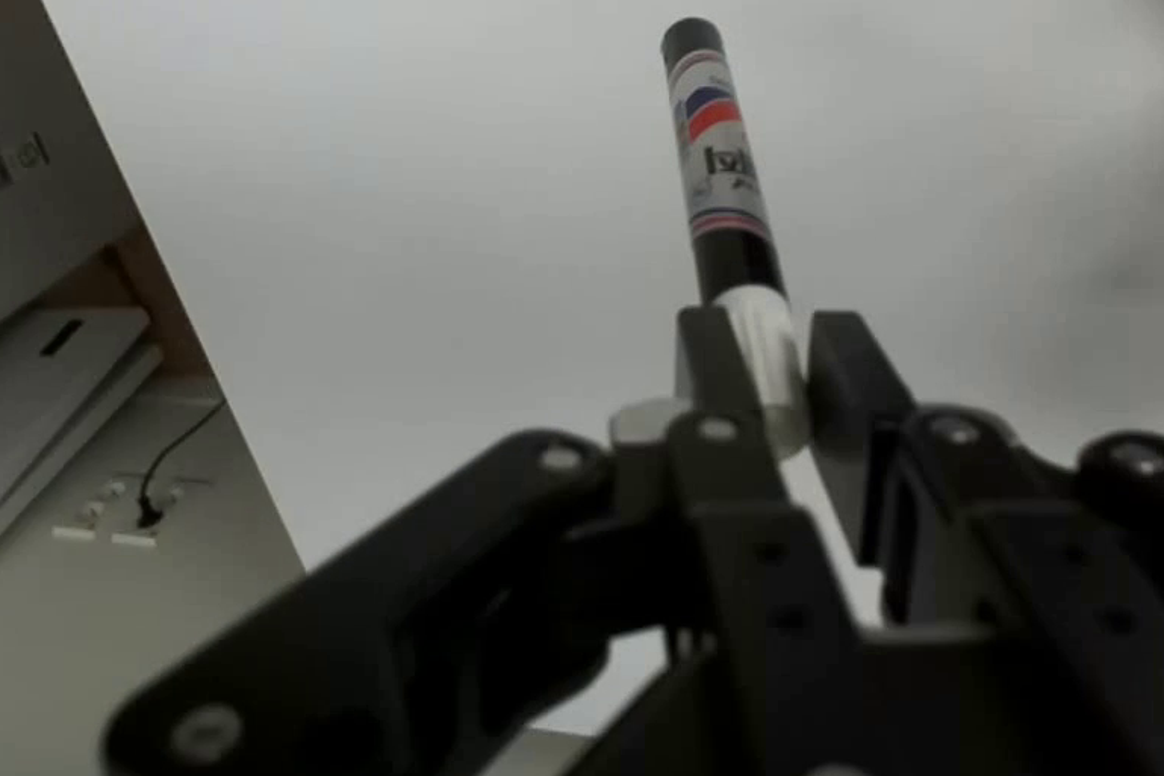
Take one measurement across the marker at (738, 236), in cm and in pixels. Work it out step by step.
Actual span ~ 1.3 cm
Edge pixels: (693, 247), (769, 230)
Apparent span = sqrt((769 - 693)**2 + (247 - 230)**2) = 78 px
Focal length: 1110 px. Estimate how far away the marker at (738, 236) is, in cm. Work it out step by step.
Depth = focal length * actual span / apparent span = 1110 * 1.3 / 78 = 18.5 cm
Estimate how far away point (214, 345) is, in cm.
64.2
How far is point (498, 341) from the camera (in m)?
0.560
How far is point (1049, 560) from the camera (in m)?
0.097
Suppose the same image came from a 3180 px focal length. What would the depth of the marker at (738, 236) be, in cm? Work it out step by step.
Depth = focal length * actual span / apparent span = 3180 * 1.3 / 78 = 53.0 cm
